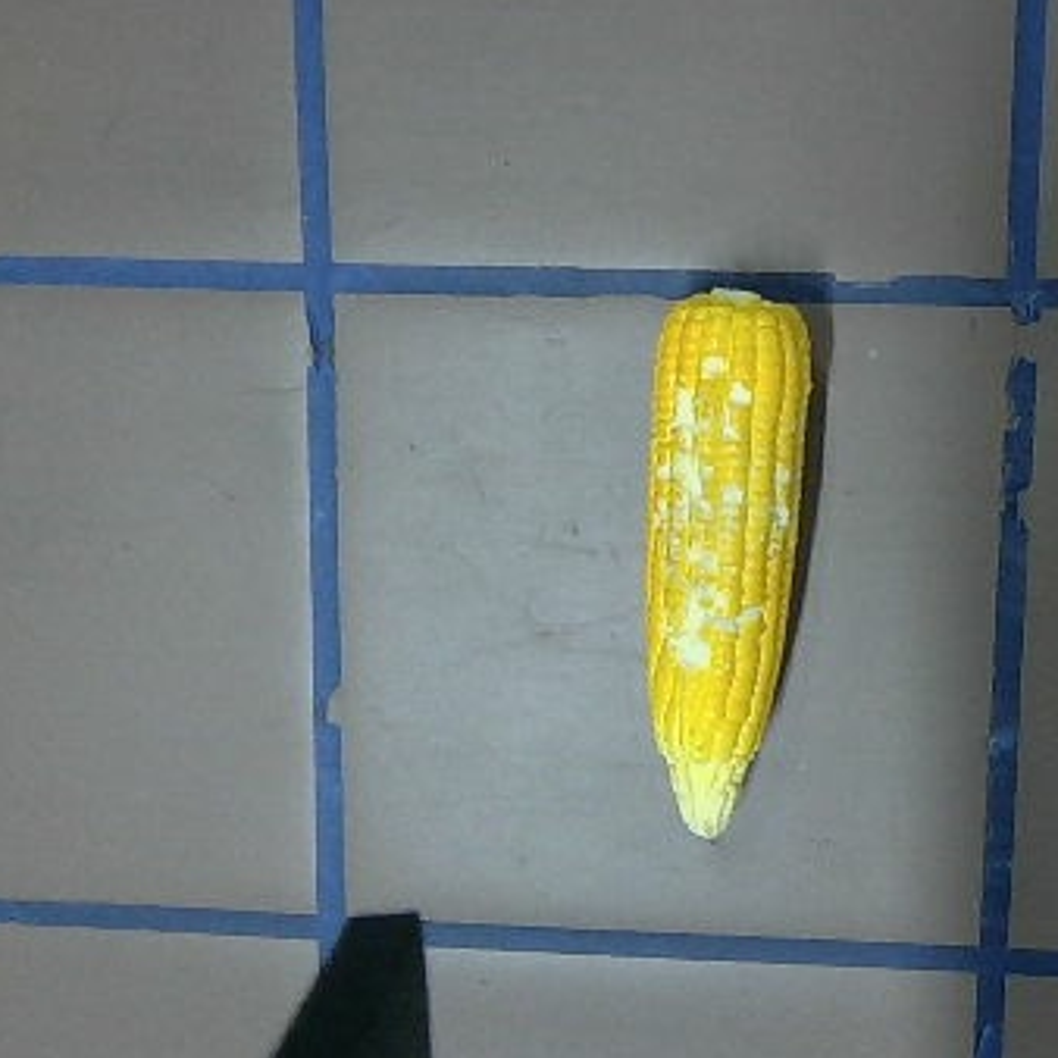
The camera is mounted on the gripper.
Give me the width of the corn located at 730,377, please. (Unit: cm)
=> 4.7cm
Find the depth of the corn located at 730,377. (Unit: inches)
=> 17.5in
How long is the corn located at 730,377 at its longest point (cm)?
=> 18.5cm
